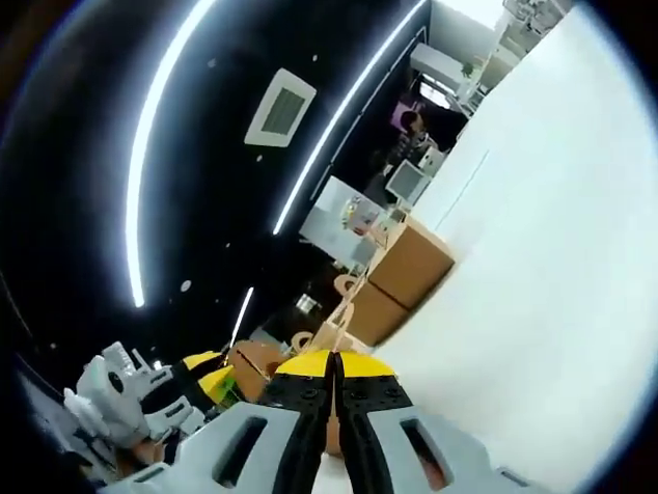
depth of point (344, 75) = 2.6 m
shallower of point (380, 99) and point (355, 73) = point (355, 73)
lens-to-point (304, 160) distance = 3.6 m
